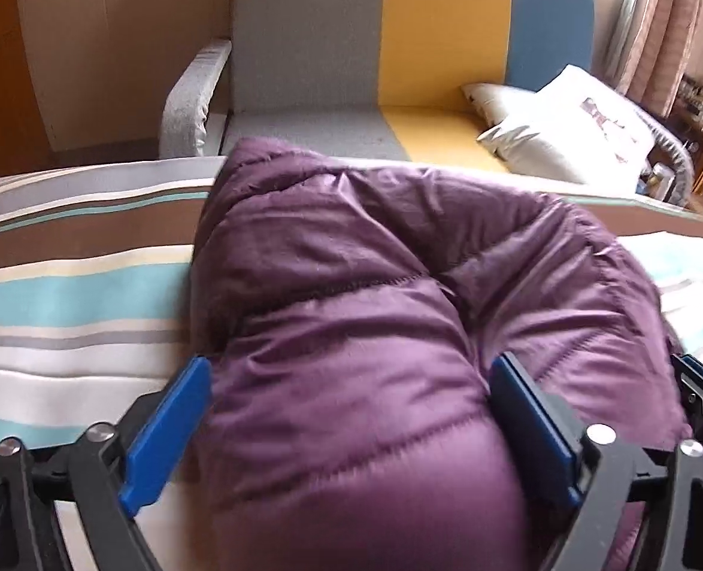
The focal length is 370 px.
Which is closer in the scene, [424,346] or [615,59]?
[424,346]

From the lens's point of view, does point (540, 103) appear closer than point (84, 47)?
Yes

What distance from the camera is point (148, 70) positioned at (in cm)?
96.7

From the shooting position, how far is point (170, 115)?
44.2cm

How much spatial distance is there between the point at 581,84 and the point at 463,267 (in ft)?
2.909

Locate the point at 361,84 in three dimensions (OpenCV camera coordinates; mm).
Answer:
(26, -509, 830)

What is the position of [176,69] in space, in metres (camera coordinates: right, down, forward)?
(-0.600, -0.728, 0.987)

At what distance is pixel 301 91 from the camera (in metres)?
0.818

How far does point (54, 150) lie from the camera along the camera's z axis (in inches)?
43.67

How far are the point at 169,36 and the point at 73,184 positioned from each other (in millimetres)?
1017

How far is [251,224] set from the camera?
0.457 feet

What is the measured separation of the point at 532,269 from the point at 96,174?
361mm

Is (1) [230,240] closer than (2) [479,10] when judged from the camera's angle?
Yes

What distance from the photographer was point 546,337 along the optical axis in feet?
0.411

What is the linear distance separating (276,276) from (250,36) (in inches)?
33.75

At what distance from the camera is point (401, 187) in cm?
14.9

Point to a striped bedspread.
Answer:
(18, 301)

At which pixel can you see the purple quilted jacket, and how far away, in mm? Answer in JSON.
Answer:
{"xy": [378, 337], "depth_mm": 112}

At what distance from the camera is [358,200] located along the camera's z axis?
145 mm
